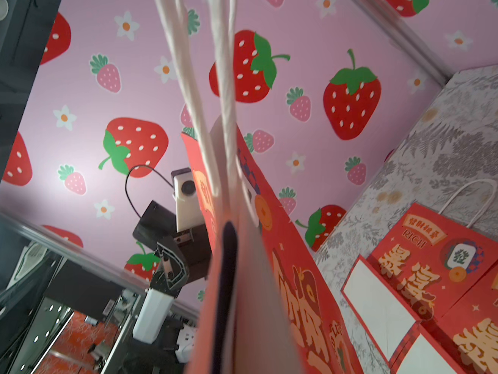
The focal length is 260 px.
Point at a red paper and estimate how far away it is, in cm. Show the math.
Pixel: (432, 257)
Opposite edges: (398, 221), (469, 288)
Span in the image = sqrt((469 - 398)^2 + (288 - 221)^2) = 98 px
True span: about 19.1 cm
Distance = focal length * true span / span in the image = 260 * 19.1 / 98 = 50.7 cm
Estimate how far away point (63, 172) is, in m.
0.77
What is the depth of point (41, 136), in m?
0.73
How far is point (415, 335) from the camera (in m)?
0.43
